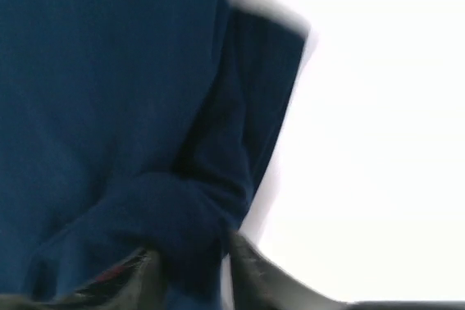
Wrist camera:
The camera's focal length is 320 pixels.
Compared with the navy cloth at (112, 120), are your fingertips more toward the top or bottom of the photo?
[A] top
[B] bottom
B
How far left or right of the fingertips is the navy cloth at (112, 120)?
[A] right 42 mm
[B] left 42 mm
B
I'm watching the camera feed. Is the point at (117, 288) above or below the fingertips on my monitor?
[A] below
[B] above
A
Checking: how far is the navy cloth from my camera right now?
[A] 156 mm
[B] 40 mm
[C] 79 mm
A
